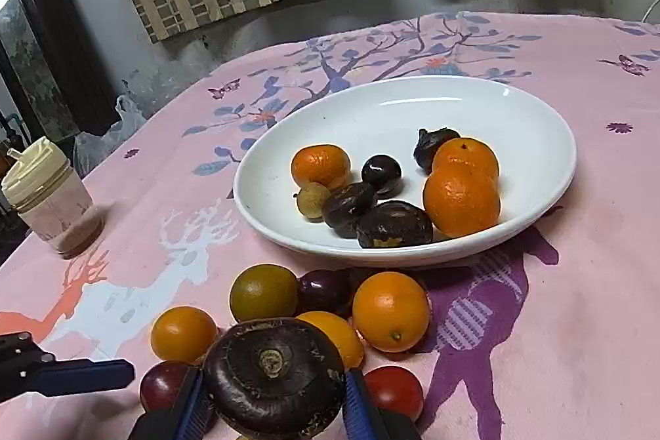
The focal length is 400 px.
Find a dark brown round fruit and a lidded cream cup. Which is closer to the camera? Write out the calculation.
Dark brown round fruit: pixel (273, 388), depth: about 11.0 cm
Lidded cream cup: pixel (48, 204), depth: about 36.4 cm
Comparison: 11.0 < 36.4
Closer: dark brown round fruit
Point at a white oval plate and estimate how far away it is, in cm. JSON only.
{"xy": [405, 99], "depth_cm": 34.7}
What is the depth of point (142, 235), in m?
0.37
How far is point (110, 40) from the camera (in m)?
1.38
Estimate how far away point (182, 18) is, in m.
1.07
